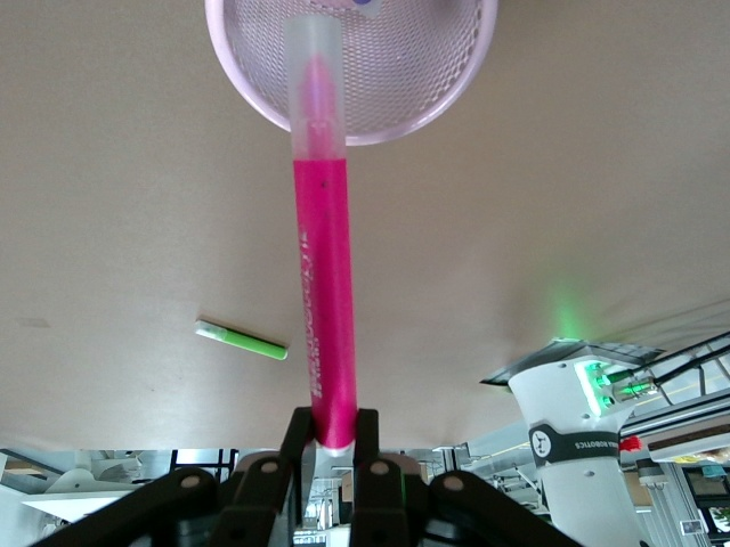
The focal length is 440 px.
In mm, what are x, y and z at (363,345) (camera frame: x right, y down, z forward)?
(-6, 96, 601)

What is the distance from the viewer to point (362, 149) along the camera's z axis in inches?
12.04

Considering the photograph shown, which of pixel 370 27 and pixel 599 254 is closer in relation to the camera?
pixel 370 27

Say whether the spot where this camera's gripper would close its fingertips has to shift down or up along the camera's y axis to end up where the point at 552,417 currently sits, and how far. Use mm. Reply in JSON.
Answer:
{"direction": "down", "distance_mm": 149}

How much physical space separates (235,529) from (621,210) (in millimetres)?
395

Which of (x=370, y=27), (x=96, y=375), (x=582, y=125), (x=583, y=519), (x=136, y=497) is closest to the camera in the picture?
(x=136, y=497)

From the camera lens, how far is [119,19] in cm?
22.2

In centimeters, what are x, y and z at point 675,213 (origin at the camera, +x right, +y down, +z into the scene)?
(27.2, -5.5, 38.7)

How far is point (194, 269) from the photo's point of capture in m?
0.42

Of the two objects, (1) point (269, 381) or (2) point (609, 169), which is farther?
(1) point (269, 381)

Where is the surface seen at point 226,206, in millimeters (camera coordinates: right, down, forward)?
(-111, -54, 347)

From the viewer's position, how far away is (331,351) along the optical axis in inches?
5.25

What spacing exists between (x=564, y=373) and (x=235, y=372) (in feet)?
1.61

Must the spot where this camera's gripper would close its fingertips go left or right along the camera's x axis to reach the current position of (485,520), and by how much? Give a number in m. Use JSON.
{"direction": "right", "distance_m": 0.037}

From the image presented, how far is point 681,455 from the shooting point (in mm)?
1416

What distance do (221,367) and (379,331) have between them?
244 millimetres

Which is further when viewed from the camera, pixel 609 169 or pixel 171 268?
pixel 171 268

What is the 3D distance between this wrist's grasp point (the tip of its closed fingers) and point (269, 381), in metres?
0.57

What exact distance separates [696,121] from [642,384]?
0.48 m

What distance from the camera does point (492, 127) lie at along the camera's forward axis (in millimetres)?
294

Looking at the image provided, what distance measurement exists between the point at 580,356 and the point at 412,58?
0.62 m

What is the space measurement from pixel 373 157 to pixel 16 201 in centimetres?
26.9

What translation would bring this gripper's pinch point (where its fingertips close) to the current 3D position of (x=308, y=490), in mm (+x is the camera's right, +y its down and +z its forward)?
(-8, 9, -23)

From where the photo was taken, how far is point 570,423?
63.0 centimetres

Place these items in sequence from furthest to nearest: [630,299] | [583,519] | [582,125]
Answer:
1. [583,519]
2. [630,299]
3. [582,125]

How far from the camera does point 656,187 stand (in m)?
0.35

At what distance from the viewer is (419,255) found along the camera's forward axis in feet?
1.38
